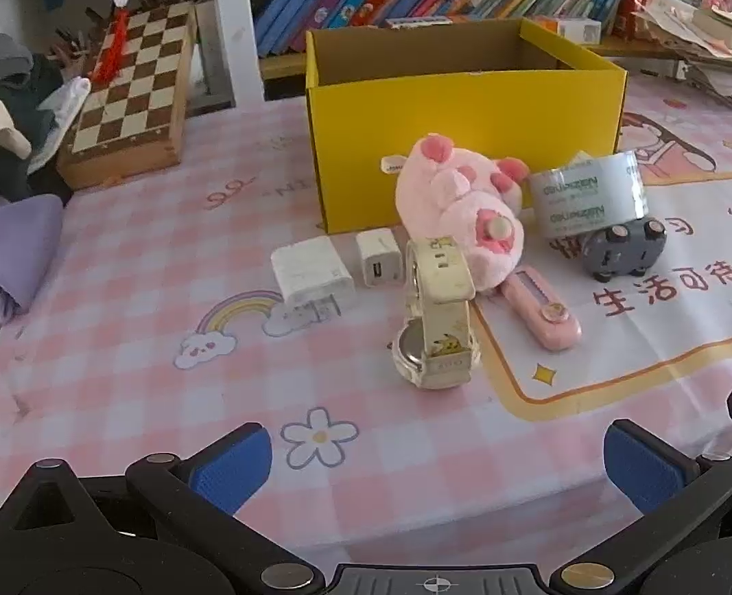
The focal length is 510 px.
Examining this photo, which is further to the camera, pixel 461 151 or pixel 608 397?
pixel 461 151

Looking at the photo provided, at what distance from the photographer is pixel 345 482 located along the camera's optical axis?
9.35 inches

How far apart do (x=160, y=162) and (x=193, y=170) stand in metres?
0.046

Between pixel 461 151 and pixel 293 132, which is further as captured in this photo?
pixel 293 132

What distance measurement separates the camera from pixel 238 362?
0.305 metres

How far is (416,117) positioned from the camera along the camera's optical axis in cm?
33.8

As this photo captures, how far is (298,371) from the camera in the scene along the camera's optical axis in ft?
0.968

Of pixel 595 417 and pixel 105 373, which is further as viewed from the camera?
pixel 105 373

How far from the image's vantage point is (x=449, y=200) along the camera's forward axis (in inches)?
12.07

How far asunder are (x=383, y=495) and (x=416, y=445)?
0.107 feet

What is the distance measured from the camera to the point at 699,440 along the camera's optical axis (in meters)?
0.225

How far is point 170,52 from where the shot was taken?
1.821 feet

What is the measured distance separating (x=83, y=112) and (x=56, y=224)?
0.200 meters

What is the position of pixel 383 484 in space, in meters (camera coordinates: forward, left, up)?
(0.235, -0.007, -0.089)

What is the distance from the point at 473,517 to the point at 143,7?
753 millimetres

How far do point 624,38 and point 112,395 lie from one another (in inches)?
35.66

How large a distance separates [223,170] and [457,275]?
364mm

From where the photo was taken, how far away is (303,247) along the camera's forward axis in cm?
34.2

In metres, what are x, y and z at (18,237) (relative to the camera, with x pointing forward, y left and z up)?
(0.369, 0.305, 0.051)

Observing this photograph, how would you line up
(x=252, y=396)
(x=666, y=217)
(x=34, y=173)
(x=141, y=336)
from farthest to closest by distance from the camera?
(x=34, y=173) → (x=666, y=217) → (x=141, y=336) → (x=252, y=396)

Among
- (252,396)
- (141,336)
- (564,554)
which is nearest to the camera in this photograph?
(564,554)

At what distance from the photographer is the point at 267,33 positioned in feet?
2.230

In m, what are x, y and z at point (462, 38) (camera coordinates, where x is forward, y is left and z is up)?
(0.495, -0.096, 0.279)
